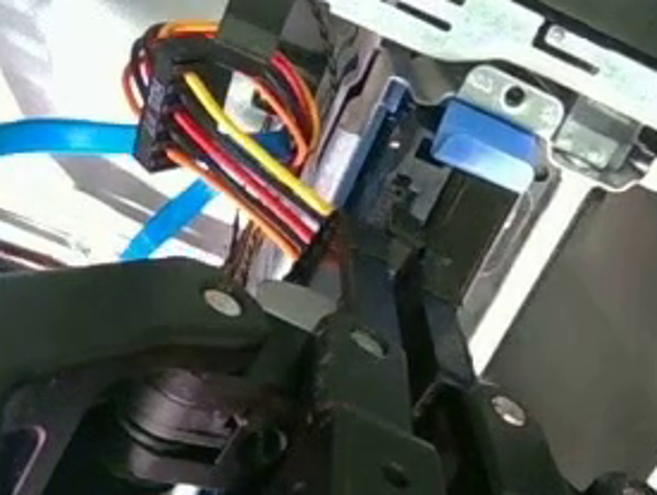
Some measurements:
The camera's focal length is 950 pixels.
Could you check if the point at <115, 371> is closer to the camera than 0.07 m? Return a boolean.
False
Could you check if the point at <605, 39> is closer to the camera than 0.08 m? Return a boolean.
False
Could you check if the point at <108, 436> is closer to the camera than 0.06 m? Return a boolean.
False
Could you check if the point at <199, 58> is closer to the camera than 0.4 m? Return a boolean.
True
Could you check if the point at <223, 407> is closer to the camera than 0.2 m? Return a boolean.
True
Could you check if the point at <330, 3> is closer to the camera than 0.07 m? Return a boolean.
False
